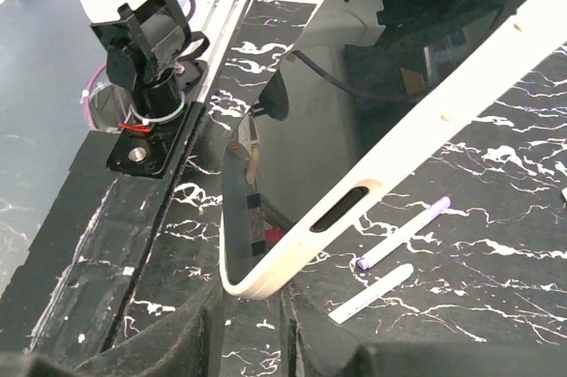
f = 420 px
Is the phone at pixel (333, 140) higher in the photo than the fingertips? yep
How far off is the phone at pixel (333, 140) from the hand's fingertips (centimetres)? around 7 cm
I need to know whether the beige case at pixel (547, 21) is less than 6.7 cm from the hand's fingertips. nope
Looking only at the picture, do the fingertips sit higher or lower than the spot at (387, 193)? lower
